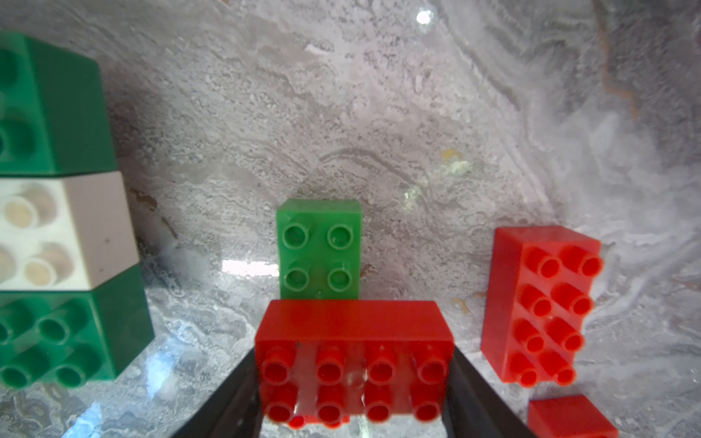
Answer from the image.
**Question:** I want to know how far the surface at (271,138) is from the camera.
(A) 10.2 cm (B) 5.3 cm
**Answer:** A

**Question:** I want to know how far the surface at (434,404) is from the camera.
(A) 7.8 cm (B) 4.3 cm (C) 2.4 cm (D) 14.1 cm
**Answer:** A

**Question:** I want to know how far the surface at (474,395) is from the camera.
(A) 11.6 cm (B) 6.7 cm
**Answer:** B

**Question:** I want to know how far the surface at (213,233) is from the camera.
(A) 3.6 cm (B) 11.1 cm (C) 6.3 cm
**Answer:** B

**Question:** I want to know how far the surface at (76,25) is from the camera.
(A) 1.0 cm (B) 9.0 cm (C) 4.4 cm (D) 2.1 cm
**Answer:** B

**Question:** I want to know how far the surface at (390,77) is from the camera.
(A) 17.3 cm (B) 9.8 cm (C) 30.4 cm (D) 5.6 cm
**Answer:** B

